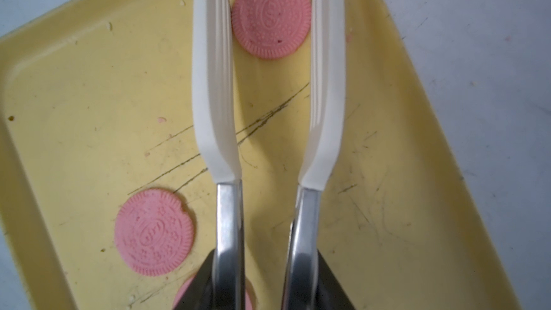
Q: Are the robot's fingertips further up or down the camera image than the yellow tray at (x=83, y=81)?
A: Down.
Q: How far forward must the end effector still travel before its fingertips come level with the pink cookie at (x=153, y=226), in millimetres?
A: 19 millimetres.
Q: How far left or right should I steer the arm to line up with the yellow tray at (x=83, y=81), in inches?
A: Left 4.1 inches.
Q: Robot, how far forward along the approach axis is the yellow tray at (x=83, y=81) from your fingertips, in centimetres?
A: 5.7 centimetres.
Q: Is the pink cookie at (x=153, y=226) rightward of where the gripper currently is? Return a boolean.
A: False
